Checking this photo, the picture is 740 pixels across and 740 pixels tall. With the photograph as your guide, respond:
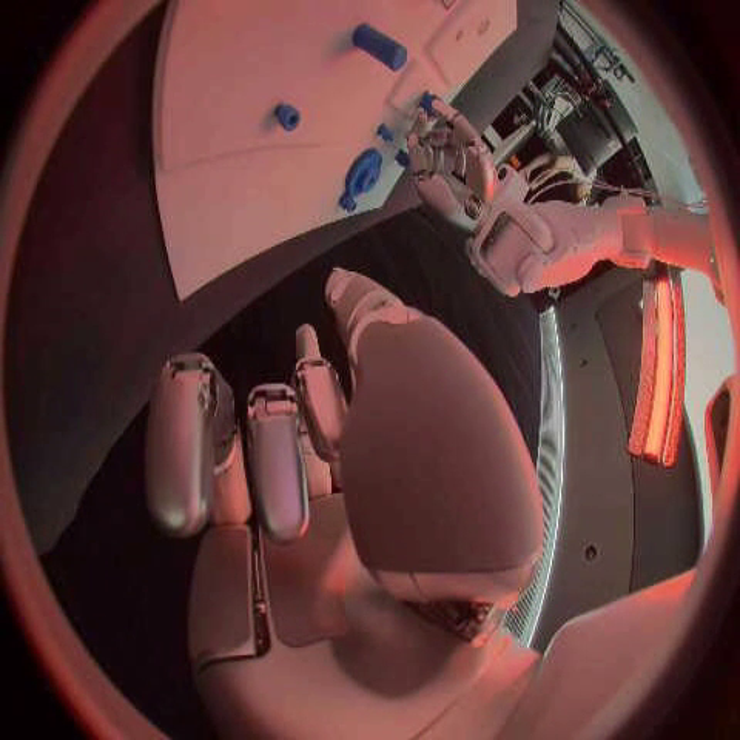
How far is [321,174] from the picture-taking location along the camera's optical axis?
191 millimetres

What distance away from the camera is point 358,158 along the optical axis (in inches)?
8.32

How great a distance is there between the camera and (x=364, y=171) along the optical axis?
9.01 inches

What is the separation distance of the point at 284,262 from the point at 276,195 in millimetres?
138

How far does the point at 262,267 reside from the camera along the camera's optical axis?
258mm

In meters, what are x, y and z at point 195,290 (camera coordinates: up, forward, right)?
(0.063, 0.162, -0.170)

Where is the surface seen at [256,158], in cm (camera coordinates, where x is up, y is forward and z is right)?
(13.1, 11.6, -8.3)

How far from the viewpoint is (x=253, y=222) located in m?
0.17

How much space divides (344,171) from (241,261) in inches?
6.05

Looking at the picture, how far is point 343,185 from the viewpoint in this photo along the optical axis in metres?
0.24

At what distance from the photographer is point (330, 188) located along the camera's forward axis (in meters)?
0.23

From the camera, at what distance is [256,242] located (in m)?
0.20

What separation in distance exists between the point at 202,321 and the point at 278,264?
0.13m

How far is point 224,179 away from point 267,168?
0.04 m

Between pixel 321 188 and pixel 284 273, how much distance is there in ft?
0.48

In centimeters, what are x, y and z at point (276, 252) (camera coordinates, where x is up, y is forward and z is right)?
(13.3, 26.1, -12.4)

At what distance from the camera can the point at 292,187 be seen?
174 millimetres
